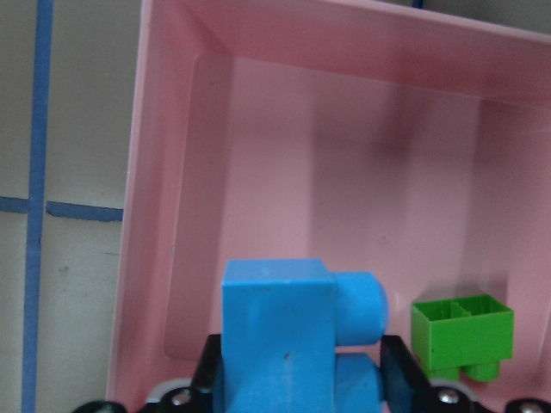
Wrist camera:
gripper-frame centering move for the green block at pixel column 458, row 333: 116 mm right, 46 mm down
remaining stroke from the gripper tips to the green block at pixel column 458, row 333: 122 mm
